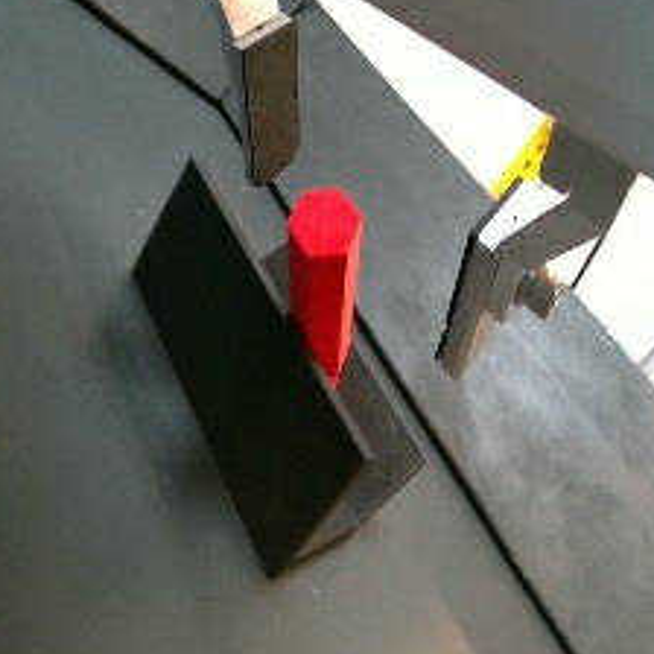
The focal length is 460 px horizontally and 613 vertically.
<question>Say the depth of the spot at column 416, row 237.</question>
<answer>44.8 cm.</answer>
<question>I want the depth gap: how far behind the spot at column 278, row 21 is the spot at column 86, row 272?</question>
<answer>3.9 cm.</answer>
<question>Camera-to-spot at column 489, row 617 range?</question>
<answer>25.3 cm.</answer>
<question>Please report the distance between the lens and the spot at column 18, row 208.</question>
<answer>17.2 cm.</answer>
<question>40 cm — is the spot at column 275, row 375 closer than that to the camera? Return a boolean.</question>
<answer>True</answer>
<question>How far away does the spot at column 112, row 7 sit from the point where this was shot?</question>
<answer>39.5 cm.</answer>
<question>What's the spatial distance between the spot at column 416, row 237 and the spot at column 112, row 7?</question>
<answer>31.2 cm.</answer>
